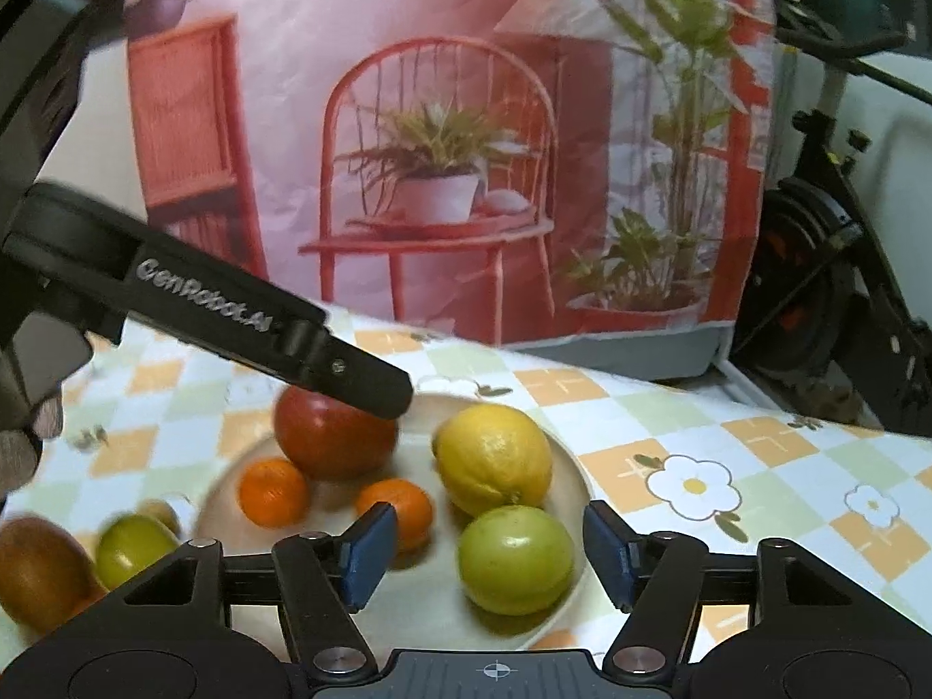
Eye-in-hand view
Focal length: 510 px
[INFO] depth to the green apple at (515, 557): 7.4 inches
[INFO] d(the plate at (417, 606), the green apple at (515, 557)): 2.2 inches
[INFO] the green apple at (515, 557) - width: 1.8 inches
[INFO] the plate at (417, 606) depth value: 8.2 inches
